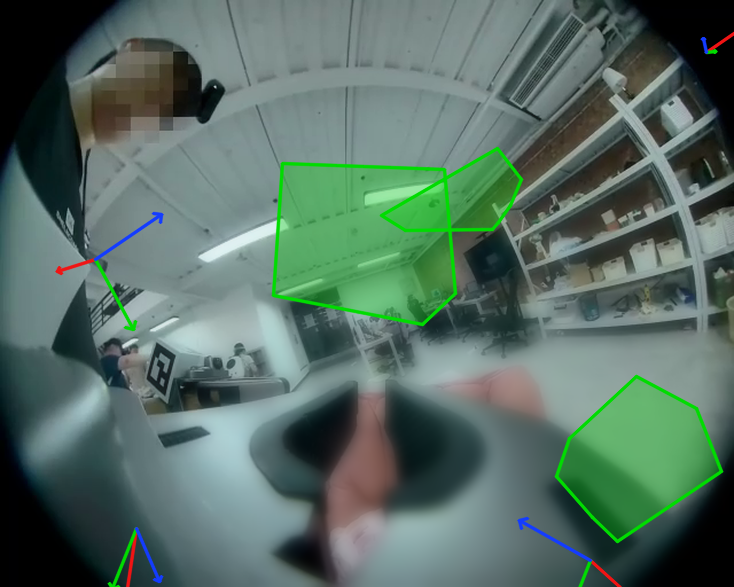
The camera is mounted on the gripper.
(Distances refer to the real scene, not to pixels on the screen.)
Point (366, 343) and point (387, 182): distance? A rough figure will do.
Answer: I get 2.7 m.
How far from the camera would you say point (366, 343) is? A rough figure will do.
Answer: Roughly 2.9 m.
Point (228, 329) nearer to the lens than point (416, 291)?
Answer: yes
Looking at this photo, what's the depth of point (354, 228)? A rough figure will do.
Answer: I'd say 3.7 m.
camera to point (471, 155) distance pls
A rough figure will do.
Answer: Depth: 2.2 m.
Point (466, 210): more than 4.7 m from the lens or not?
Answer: no
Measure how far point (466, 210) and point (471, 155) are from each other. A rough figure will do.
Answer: Best guess: 1.4 m.
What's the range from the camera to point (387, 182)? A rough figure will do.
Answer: It's 2.5 m away.
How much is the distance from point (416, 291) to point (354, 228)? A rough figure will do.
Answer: Looks like 3.1 m.
